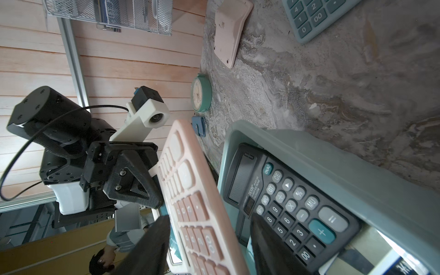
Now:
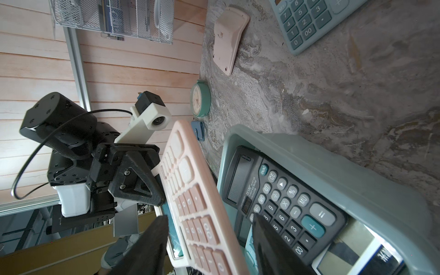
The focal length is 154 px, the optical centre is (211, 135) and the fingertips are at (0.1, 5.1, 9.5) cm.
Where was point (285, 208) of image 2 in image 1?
[291, 211]
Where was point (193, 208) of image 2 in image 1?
[194, 217]
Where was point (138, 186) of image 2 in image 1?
[134, 187]
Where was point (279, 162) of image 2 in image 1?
[284, 161]
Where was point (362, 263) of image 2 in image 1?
[378, 273]
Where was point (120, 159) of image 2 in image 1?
[115, 158]
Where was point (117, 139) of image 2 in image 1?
[112, 137]
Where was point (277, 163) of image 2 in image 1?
[282, 163]
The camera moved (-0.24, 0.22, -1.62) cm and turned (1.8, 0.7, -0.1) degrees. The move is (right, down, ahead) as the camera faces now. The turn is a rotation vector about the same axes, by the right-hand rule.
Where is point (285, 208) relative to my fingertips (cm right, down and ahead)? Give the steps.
Same point in image 1: (291, 211)
Lens distortion: small
Without the rotation = (291, 211) rotated by (-1.8, -0.7, 0.1) degrees = (290, 217)
Parallax in y = 217 − 208 = 9 px, too small to triangulate
Depth by eye ≈ 20.3 cm
Right of the camera ≈ 9.9 cm
Down from the camera ≈ 9.0 cm
Offset = (right, down, depth) − fingertips = (9.9, 9.0, 20.3) − (0.1, 5.1, 9.5) = (9.8, 3.9, 10.8) cm
Between the fingers? no
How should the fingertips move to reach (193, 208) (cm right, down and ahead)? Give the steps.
Same point in image 1: (194, 217)
Lens distortion: small
Without the rotation = (194, 217) rotated by (-1.8, -0.7, 0.1) degrees = (192, 223)
Parallax in y = 223 − 208 = 15 px
Pixels from centre = 223 − 135 = 88 px
Depth = (focal length × move down − pixels from centre × move ahead) / parallax = (154 × 0.22 − 88 × (-1.62)) / 15 = (33.88 − (-142.56)) / 15 = 176.44 / 15 = 11.8 cm
Right of the camera ≈ -1.3 cm
Down from the camera ≈ 5.2 cm
Offset = (right, down, depth) − fingertips = (-1.3, 5.2, 11.8) − (0.1, 5.1, 9.5) = (-1.4, 0.1, 2.3) cm
Between the fingers? no
